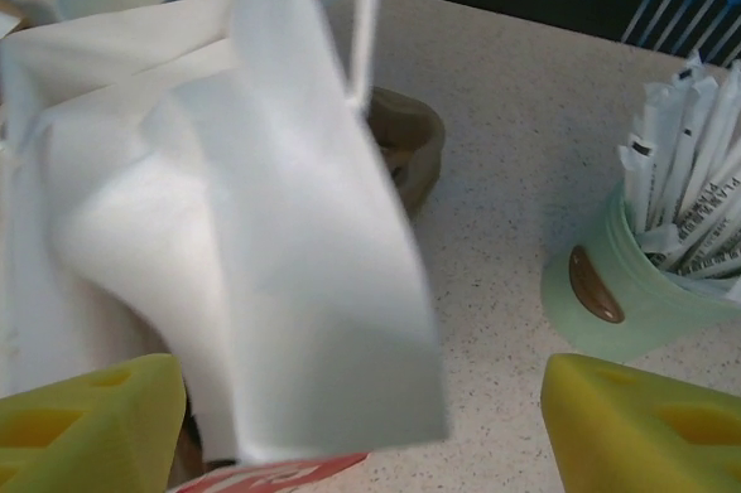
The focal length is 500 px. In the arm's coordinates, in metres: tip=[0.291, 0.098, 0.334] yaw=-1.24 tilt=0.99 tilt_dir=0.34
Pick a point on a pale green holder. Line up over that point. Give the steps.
Pale green holder: at (607, 298)
Going straight down, the gripper lands at: (365, 457)
Offset right in the image ≈ 0.164 m
Offset up in the image ≈ 0.090 m
Image right, in the arm's axes = (cos(yaw), sin(yaw)) = (cos(-1.24), sin(-1.24)) = (0.325, -0.946)
Image up, in the arm's axes = (-sin(yaw), cos(yaw)) = (0.946, 0.325)
Move = offset right × image right + offset up × image up = 0.164 × (0.325, -0.946) + 0.090 × (0.946, 0.325) = (0.138, -0.126) m
New position = tip + move = (0.291, 0.098) + (0.138, -0.126) = (0.429, -0.028) m
Length of the move = √(0.138² + (-0.126)²) = 0.187 m
Lined up before moving (within 0.02 m)? 0.187 ≥ 0.02, so no
